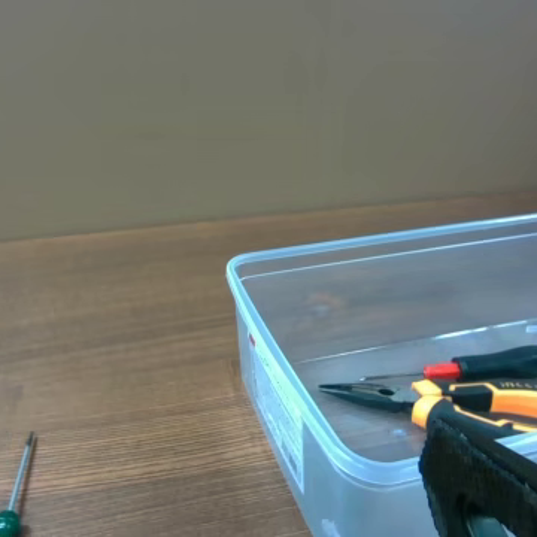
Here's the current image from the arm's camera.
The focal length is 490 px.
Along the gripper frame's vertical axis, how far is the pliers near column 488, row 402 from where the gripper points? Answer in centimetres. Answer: Down: 14.3 cm
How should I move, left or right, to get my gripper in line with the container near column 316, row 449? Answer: Right
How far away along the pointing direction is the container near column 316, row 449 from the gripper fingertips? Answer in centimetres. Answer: Around 8.2 cm
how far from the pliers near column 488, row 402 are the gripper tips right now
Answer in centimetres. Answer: Around 29.5 cm
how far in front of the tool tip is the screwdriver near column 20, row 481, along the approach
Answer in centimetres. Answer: Around 13.5 cm
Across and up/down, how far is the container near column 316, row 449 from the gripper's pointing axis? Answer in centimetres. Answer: Right: 5.2 cm, down: 8.9 cm
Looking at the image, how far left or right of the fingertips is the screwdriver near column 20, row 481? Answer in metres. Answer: Left: 0.107 m
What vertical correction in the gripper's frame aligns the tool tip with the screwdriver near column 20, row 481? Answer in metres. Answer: Down: 0.171 m
